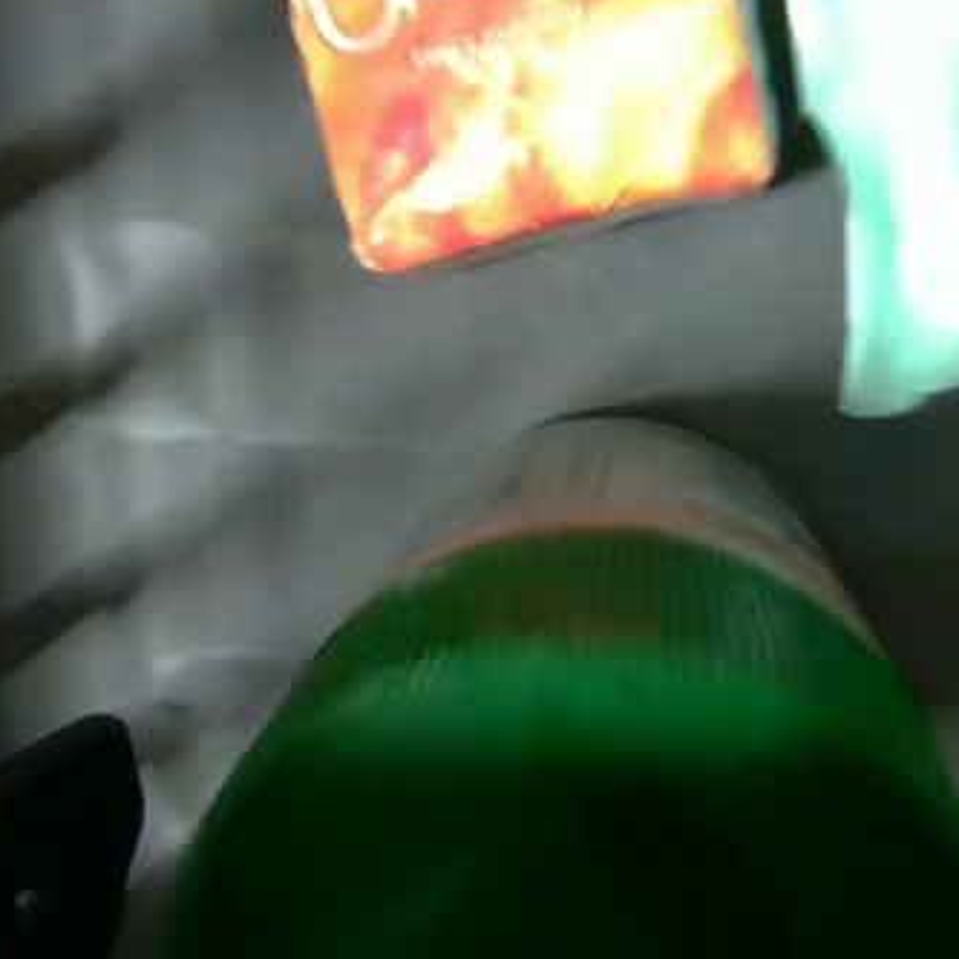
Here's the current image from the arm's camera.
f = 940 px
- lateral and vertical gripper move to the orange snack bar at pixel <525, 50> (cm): 0 to the left, 7 up
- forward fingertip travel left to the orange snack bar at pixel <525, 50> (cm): 4
